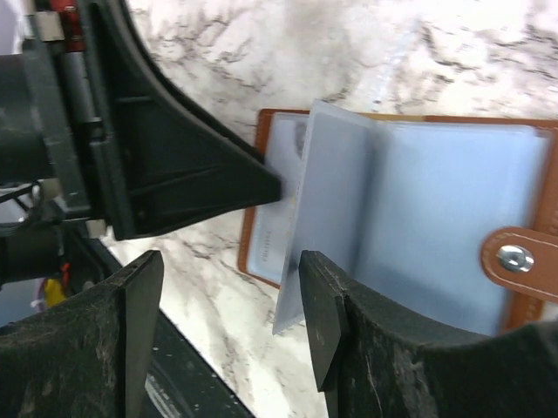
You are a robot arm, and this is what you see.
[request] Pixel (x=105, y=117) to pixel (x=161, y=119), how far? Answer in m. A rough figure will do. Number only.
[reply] 0.02
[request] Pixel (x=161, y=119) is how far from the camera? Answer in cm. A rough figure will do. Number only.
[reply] 16
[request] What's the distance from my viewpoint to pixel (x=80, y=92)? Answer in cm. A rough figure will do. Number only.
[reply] 14
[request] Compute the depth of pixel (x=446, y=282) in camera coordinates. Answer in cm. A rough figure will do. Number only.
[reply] 16
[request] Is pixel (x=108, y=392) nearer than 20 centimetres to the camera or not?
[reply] yes
